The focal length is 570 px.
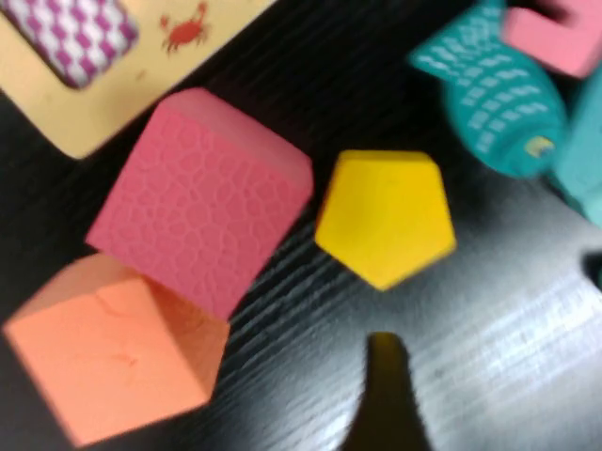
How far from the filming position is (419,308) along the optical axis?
0.166m

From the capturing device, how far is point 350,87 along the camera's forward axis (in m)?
0.148

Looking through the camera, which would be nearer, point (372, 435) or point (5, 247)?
point (372, 435)

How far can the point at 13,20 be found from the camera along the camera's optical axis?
0.146 meters

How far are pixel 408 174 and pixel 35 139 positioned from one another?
0.100 meters

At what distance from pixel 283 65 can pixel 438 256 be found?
0.221 ft

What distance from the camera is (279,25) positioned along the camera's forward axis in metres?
0.144

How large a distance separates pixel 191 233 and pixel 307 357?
0.064 metres

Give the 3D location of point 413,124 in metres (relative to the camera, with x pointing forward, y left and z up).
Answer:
(0.150, -0.029, 0.028)

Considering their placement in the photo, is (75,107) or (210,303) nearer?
(210,303)

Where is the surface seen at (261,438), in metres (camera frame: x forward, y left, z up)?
(0.181, 0.013, -0.065)

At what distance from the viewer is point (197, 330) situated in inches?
5.85

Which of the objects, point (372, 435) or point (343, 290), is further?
point (343, 290)

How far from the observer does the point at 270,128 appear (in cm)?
15.1

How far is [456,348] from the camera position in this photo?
0.169 metres

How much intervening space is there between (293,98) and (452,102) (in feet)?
0.131

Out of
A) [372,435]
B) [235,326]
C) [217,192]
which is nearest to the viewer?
[372,435]

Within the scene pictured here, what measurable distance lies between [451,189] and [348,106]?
1.41 inches

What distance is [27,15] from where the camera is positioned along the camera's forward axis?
0.146m

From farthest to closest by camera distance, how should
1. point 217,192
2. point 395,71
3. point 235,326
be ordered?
1. point 235,326
2. point 395,71
3. point 217,192

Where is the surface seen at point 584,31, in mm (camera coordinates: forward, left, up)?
(134, -65, 46)

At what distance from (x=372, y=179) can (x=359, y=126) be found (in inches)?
0.64

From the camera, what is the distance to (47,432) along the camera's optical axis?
0.182 metres
